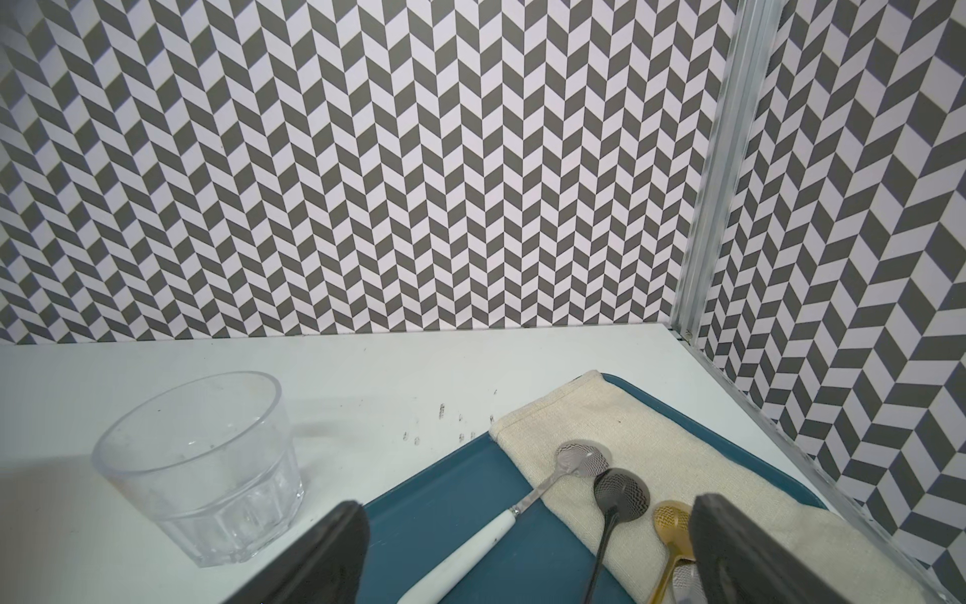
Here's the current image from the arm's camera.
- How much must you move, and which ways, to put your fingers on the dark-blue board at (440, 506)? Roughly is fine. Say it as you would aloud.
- Five centimetres left, fourteen centimetres down, ten centimetres forward.
